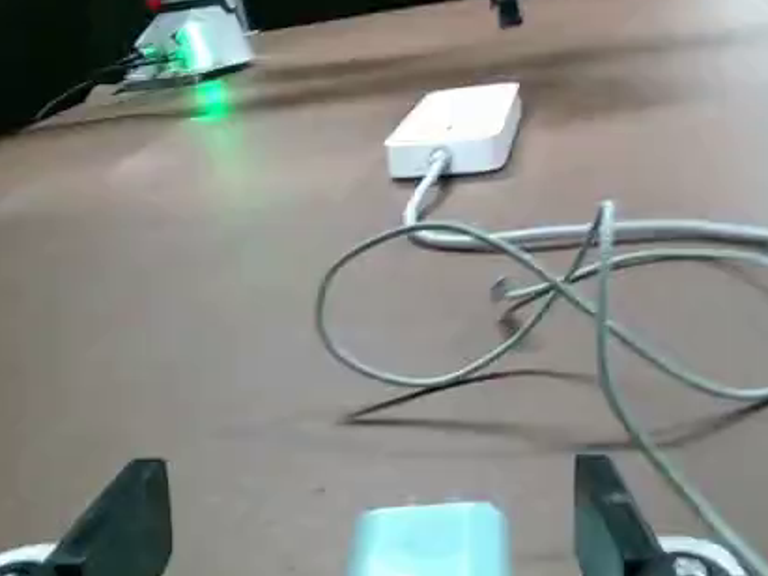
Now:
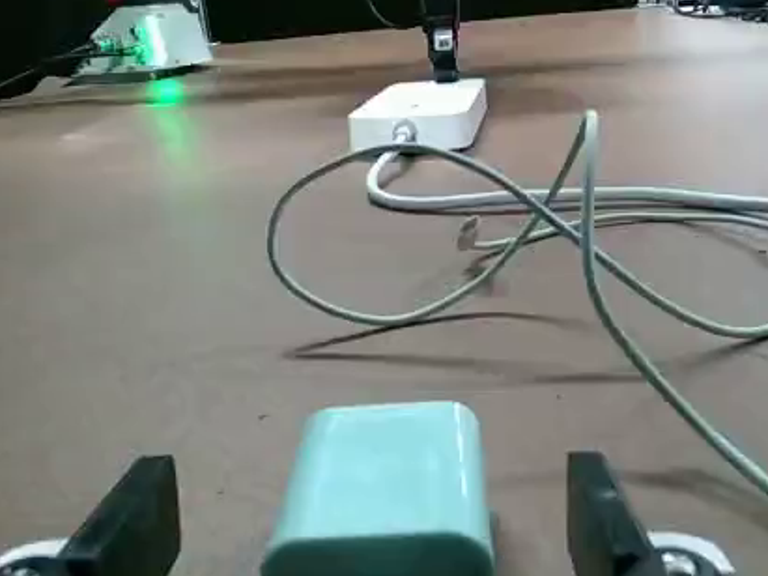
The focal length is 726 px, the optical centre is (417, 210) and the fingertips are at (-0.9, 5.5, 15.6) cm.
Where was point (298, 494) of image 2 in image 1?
out of view
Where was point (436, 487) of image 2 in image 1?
out of view
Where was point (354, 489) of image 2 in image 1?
out of view
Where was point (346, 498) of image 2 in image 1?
out of view
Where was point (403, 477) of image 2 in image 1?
out of view
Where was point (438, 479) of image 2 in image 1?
out of view
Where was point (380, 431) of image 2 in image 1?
[419, 534]
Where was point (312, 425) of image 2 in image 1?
[362, 528]
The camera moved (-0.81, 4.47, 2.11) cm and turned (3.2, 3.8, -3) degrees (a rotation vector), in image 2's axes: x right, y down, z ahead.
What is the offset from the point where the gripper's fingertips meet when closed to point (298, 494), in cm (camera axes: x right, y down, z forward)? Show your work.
Same point in image 1: out of view, so can't triangulate
Depth ~ 14.2 cm
Right of the camera = (x - centre x) * depth / focal length = (298 - 417) * 14.2 / 726 = -2.3 cm
Down from the camera = (y - centre y) * depth / focal length = (494 - 210) * 14.2 / 726 = 5.6 cm
Offset = (right, down, depth) - fingertips = (-2.3, 5.6, 14.2) - (-0.9, 5.5, 15.6) = (-1.4, 0.1, -1.4) cm
If I closed now, would that point be between the fingertips? yes
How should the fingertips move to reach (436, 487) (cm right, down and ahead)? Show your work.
Same point in image 1: out of view, so can't triangulate
Depth ~ 13.9 cm
Right of the camera = (x - centre x) * depth / focal length = (436 - 417) * 13.9 / 726 = 0.4 cm
Down from the camera = (y - centre y) * depth / focal length = (487 - 210) * 13.9 / 726 = 5.3 cm
Offset = (right, down, depth) - fingertips = (0.4, 5.3, 13.9) - (-0.9, 5.5, 15.6) = (1.3, -0.2, -1.7) cm
If I closed now, would that point be between the fingertips? yes
